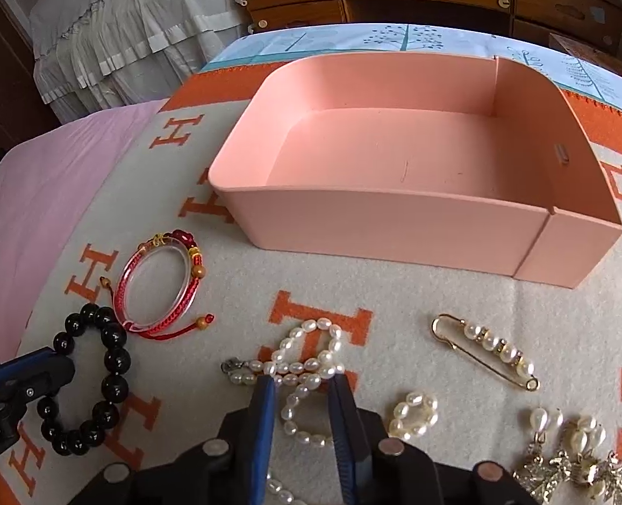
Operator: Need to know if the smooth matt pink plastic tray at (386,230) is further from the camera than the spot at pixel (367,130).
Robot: no
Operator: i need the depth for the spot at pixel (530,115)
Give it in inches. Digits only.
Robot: 6.2
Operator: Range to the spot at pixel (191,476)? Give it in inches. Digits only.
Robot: 2.3
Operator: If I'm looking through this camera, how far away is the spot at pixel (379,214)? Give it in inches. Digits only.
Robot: 4.9
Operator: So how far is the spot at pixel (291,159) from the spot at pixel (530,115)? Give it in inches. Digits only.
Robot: 6.1
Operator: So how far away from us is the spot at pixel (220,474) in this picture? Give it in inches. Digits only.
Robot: 2.5
